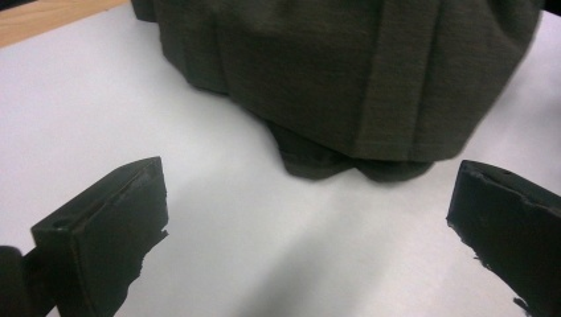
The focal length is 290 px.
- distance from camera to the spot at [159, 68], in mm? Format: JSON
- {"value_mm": 243}
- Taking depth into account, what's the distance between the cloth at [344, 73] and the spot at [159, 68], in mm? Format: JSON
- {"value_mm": 166}
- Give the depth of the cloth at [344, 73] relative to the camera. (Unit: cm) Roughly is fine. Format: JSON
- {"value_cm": 16}
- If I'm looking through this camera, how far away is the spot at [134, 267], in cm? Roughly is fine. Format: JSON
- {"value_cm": 7}
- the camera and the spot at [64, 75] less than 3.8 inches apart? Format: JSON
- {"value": false}
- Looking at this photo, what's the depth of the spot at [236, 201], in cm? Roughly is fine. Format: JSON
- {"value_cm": 18}
